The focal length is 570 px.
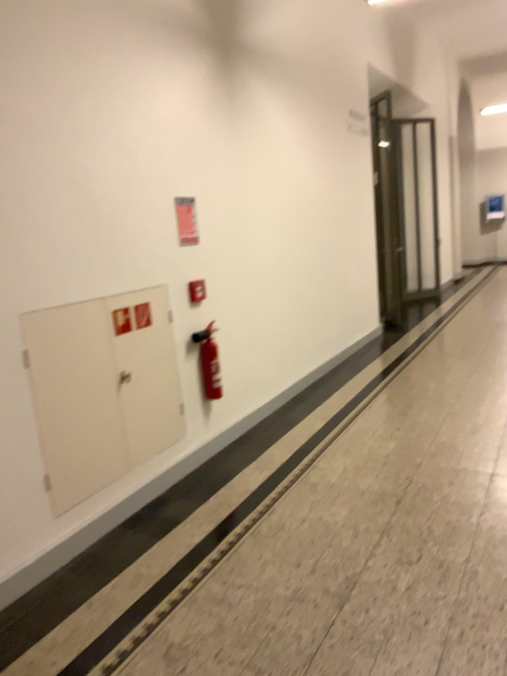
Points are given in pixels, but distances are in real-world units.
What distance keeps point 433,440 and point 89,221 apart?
2506 millimetres

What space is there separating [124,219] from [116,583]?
1.85 metres

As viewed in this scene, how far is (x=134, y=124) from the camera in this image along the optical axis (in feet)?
10.5

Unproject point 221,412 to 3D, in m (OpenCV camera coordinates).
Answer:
(-0.22, 0.58, 4.07)

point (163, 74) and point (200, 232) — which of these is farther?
point (200, 232)

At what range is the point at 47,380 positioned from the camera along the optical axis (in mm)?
2680

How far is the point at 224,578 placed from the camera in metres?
2.43

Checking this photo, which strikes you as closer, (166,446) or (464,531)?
(464,531)

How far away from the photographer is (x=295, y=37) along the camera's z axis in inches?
196

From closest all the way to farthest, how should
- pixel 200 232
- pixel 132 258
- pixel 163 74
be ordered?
pixel 132 258
pixel 163 74
pixel 200 232

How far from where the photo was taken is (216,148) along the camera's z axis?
3990mm

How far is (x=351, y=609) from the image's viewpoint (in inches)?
85.4

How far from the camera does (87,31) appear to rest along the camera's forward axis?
9.40ft

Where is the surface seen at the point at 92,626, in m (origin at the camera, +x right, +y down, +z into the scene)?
(-0.62, 1.15, 2.21)

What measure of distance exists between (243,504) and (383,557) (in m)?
0.86

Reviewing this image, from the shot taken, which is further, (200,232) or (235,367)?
(235,367)

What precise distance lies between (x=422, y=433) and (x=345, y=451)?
1.92 ft

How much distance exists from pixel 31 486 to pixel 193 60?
9.10 feet

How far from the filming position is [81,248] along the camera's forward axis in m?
2.88

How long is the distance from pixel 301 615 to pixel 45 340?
164 cm

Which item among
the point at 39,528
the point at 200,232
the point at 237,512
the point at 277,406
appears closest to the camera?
the point at 39,528

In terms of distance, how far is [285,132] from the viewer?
486 centimetres

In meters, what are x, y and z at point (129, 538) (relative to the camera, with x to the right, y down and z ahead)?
(-0.62, 1.05, 2.86)
